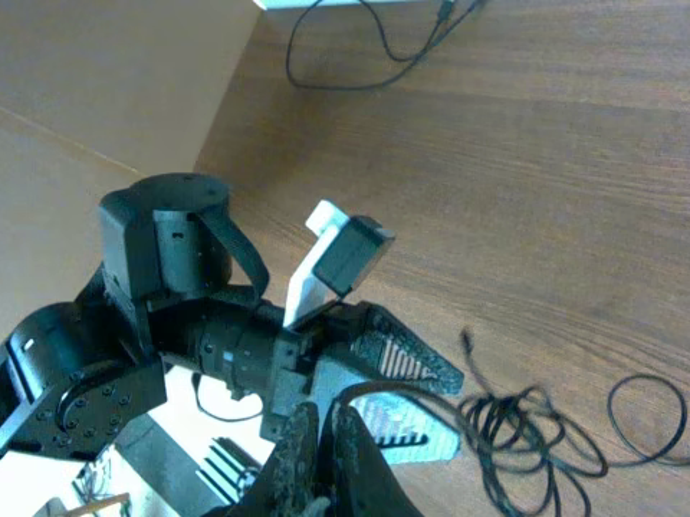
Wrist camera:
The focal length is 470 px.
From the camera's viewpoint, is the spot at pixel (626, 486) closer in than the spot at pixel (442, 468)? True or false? true
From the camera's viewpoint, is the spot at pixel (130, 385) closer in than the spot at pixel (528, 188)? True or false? true
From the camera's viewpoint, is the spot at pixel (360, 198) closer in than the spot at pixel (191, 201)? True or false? false
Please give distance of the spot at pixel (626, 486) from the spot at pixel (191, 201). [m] 0.455 meters
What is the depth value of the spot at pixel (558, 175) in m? 0.539 meters
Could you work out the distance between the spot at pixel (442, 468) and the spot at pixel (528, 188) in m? 0.337 meters
